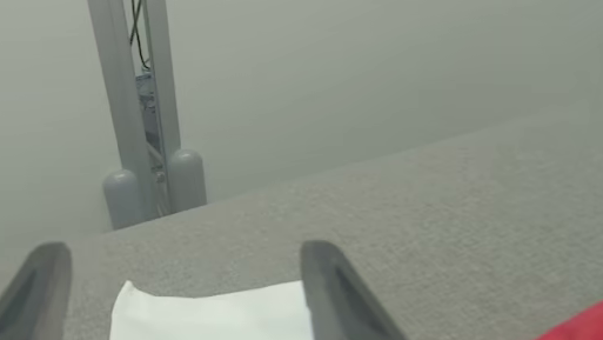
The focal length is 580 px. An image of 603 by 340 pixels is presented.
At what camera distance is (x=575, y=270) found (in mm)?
321

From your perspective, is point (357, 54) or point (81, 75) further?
point (357, 54)

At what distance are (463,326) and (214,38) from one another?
0.418m

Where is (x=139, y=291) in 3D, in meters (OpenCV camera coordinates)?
(-0.086, 0.064, 0.294)

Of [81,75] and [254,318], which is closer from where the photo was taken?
[254,318]

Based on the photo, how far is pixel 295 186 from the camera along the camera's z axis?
15.53 inches

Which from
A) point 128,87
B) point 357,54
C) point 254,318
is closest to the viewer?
point 254,318

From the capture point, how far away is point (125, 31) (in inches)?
21.69

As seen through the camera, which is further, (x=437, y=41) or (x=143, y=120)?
(x=437, y=41)

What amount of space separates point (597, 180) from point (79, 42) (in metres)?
0.436

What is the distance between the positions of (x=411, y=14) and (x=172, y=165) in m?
0.319

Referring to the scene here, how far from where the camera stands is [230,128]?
67.1 cm

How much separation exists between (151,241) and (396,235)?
142 millimetres

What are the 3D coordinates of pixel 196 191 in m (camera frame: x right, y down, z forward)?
(-0.125, 0.025, 0.679)

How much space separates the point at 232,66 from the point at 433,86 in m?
0.274

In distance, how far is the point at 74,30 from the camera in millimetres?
522

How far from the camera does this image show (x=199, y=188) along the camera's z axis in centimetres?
68.0

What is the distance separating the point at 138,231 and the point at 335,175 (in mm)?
140

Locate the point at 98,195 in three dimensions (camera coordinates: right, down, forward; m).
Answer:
(-0.226, 0.028, 0.617)

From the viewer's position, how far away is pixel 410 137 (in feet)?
2.617

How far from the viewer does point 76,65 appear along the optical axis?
53.9 centimetres

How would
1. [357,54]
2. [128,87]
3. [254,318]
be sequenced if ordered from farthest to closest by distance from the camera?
[357,54] → [128,87] → [254,318]

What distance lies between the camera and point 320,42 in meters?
0.662
